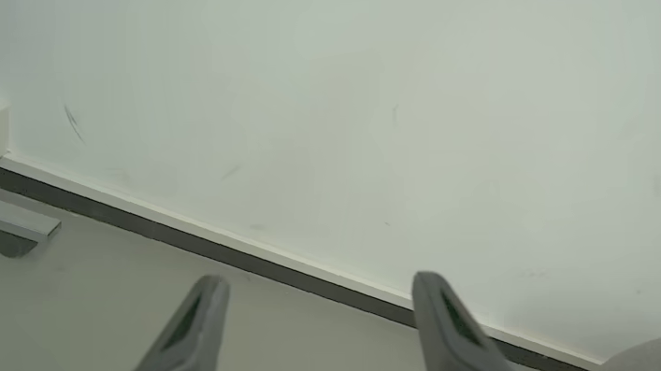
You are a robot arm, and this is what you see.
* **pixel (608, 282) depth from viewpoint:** 0.824m
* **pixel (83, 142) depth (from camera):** 0.747m
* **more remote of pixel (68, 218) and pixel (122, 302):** Pixel (68, 218)
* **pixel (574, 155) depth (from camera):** 0.720m
